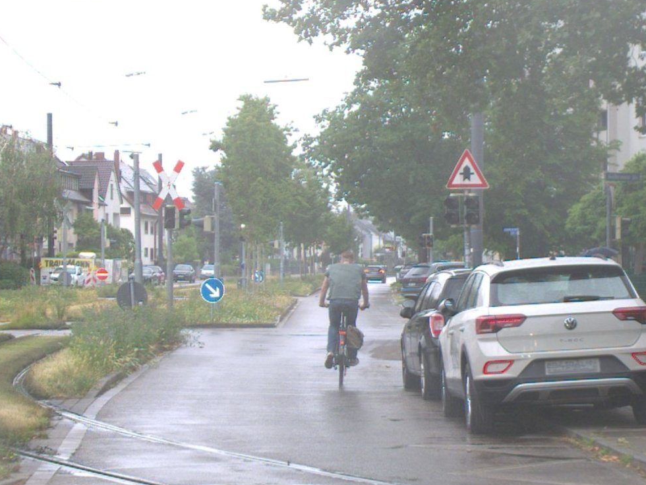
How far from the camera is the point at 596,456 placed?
708 inches

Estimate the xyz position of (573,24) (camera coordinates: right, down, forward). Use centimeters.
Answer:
(497, -427, 4489)

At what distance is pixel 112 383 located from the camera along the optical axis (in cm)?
2618

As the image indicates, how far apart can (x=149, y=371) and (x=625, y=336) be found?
10.3 metres

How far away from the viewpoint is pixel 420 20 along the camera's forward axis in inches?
1816

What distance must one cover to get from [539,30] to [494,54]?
316cm

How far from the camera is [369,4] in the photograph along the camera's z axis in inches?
1786

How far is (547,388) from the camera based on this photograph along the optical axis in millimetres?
19783

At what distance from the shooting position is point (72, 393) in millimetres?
25674

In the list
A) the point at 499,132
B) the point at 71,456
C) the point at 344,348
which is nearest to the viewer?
the point at 71,456

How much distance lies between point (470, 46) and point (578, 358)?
78.6 feet

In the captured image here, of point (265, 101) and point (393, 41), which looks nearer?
point (393, 41)

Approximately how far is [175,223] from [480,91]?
14.5 meters

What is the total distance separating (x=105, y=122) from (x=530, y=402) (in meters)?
36.7

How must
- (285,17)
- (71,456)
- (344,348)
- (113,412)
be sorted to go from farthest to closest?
(285,17), (344,348), (113,412), (71,456)

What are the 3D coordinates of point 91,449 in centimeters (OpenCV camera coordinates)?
(-183, 163, 1786)

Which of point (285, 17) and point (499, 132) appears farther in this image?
point (285, 17)

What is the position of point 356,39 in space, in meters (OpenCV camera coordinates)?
(0.68, -4.11, 46.28)

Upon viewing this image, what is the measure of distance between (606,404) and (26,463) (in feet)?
19.8

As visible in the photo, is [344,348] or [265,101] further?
[265,101]

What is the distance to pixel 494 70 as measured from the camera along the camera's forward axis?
44.8m

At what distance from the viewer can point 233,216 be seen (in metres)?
60.3

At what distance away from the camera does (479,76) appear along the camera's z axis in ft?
141
